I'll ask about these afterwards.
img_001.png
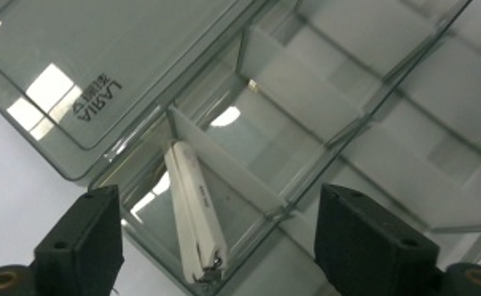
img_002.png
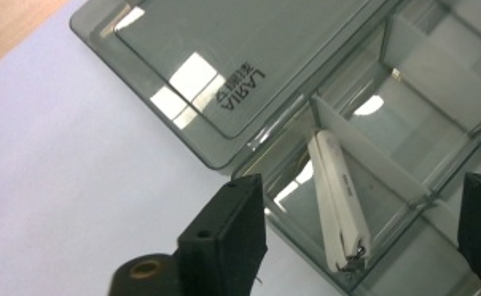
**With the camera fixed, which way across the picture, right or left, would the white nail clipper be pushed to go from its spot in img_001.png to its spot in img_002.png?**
Right.

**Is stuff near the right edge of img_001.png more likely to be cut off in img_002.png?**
Yes.

